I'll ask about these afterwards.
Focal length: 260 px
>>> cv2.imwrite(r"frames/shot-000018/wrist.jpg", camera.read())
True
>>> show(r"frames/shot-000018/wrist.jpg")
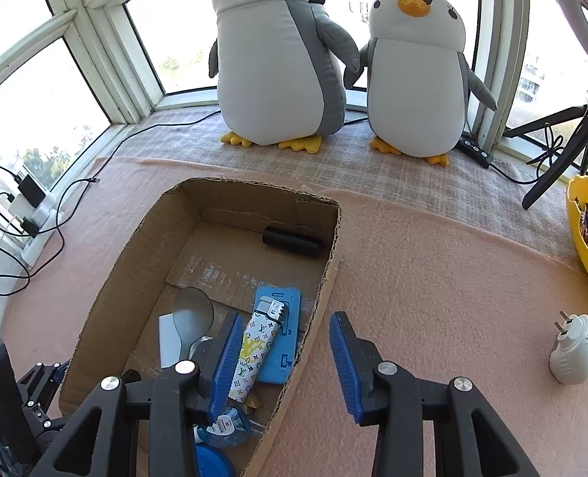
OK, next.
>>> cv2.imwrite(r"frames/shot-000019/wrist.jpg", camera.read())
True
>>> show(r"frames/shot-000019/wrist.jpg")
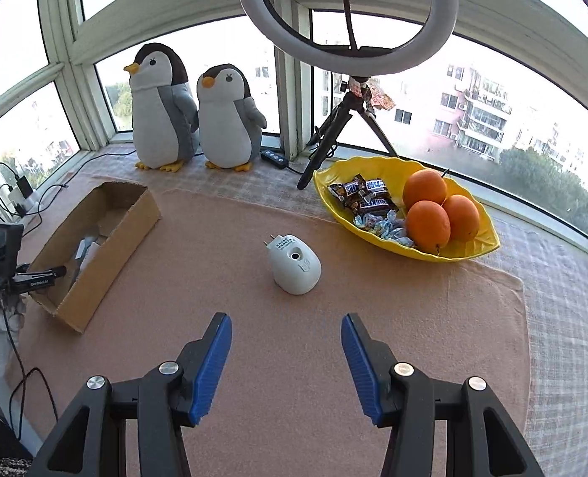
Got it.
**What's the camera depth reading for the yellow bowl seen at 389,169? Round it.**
43 centimeters

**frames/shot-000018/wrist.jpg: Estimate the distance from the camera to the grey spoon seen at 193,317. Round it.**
18 centimeters

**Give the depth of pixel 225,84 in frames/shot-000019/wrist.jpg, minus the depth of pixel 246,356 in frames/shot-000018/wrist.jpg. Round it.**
22 centimeters

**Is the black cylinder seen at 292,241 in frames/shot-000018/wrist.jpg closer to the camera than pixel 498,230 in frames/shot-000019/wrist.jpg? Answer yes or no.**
yes

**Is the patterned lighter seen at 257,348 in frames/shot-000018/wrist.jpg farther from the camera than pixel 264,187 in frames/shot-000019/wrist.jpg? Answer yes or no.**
no

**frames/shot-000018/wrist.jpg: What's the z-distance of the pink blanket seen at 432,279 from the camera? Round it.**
20 centimeters

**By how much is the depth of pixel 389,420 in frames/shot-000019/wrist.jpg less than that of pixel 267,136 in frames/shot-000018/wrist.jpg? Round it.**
26 centimeters

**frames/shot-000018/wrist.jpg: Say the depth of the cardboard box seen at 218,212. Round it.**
25 centimeters

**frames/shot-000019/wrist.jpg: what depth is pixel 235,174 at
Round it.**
50 centimeters

